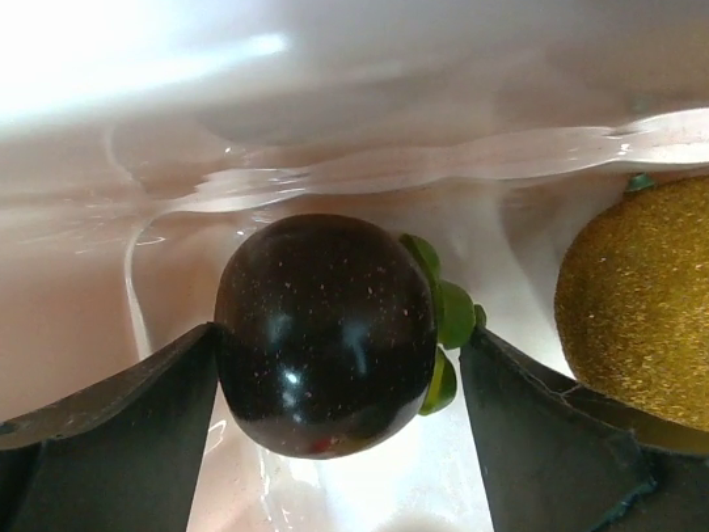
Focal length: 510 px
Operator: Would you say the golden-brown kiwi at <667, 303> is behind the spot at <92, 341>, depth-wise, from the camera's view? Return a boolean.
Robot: False
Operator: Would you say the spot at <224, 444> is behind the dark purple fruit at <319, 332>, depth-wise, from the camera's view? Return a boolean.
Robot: True
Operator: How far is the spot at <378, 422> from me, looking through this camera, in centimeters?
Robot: 12.3 cm
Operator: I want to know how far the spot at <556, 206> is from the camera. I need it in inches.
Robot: 5.9 in
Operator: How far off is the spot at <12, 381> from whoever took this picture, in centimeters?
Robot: 10.9 cm
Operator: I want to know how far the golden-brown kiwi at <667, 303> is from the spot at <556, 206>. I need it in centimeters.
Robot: 5.1 cm
